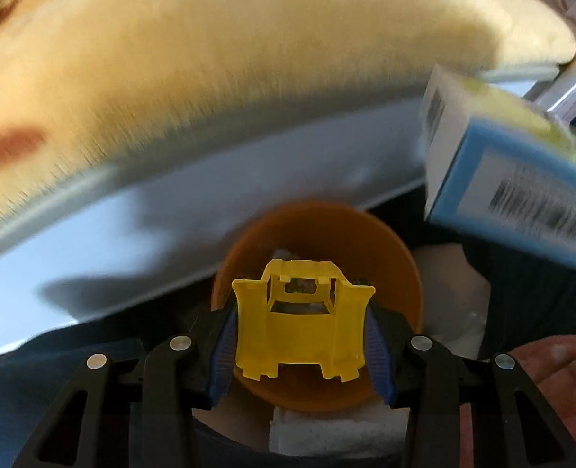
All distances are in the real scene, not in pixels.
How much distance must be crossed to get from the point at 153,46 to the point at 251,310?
4.52 inches

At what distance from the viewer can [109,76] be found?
91mm

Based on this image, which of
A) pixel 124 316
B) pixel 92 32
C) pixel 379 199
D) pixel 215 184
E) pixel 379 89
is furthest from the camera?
pixel 379 199

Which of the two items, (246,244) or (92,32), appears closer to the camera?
(92,32)

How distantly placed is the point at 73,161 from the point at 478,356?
42.3 cm

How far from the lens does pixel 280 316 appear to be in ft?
0.347

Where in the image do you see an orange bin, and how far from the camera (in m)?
[395,252], 0.338 m

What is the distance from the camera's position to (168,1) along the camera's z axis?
3.78 inches

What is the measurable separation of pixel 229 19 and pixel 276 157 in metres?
0.155

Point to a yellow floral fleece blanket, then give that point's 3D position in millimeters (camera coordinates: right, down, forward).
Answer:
(252, 52), at (-16, -79, 109)

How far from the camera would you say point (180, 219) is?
10.82 inches

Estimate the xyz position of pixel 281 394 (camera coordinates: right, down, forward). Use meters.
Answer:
(-0.009, 0.168, 0.271)

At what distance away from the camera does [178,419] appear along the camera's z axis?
0.051m

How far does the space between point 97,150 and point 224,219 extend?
0.710 ft

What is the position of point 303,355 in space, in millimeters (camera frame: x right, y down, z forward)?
(6, 48, 107)

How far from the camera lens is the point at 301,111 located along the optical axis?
0.537 feet

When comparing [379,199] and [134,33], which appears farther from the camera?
[379,199]

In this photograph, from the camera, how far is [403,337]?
7.9 centimetres

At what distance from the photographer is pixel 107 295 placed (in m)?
0.365
